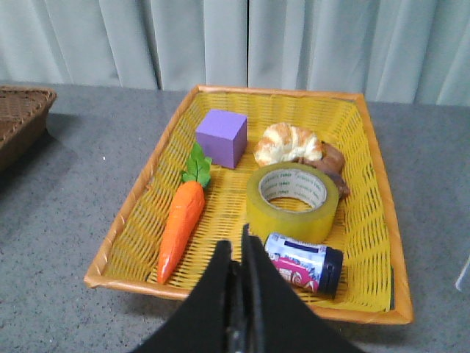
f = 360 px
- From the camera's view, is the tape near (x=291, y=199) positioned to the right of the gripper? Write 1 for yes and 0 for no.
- 1
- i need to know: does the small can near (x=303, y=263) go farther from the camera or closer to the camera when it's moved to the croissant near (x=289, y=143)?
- Farther
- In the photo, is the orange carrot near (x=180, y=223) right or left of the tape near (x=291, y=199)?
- Left
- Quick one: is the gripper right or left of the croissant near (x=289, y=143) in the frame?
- Left
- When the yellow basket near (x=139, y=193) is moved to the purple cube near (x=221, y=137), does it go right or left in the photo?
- Right
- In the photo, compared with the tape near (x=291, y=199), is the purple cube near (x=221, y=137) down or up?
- Up
